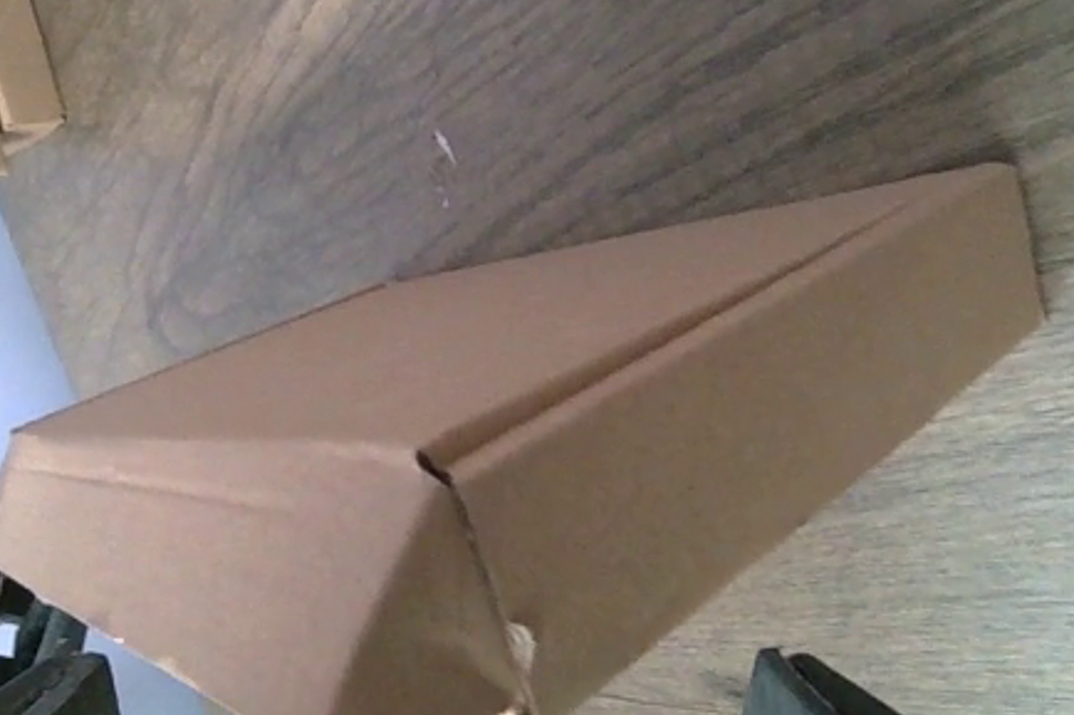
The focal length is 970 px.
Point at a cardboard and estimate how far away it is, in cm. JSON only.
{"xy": [407, 515], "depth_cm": 9.4}
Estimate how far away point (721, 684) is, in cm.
26.7
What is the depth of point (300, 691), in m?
0.093
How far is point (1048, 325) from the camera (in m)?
0.171
